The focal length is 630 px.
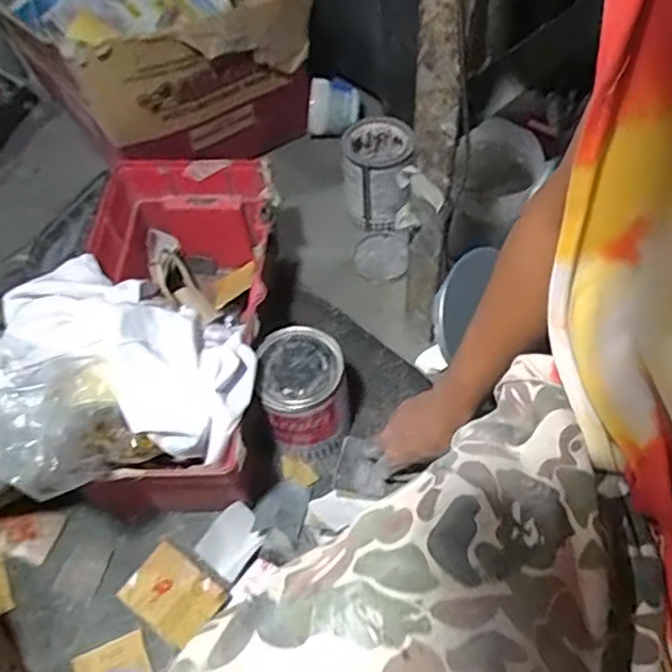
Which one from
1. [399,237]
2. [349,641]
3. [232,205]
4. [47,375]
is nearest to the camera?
[349,641]

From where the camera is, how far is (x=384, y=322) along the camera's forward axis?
836 millimetres

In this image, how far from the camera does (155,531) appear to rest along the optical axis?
0.717 meters

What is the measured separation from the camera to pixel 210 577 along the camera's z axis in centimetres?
67.7

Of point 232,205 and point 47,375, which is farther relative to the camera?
point 232,205

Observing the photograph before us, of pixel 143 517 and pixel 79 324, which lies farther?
pixel 143 517

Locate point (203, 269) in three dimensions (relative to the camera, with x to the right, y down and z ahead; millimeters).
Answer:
(-184, -92, 901)

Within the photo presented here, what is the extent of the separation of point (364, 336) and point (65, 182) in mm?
609

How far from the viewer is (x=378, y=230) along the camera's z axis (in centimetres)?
95.9

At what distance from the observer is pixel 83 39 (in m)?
0.815

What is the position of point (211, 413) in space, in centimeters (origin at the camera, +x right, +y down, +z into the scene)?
(-11.7, 7.4, 59.7)

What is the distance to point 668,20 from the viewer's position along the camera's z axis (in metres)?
0.230

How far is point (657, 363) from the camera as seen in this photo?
318mm

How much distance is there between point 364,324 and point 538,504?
54.3 centimetres

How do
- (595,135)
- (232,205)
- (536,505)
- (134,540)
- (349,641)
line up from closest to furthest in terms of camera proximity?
(349,641) < (595,135) < (536,505) < (134,540) < (232,205)

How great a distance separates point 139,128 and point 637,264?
2.541 ft

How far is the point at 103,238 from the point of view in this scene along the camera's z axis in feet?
2.495

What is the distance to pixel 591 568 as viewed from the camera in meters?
0.293

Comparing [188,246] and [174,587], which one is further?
[188,246]

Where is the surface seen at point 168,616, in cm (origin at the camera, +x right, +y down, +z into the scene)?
(-17.6, 29.8, 66.5)

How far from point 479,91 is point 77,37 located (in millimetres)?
530

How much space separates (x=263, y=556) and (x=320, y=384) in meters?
0.191

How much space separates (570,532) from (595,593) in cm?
3.1
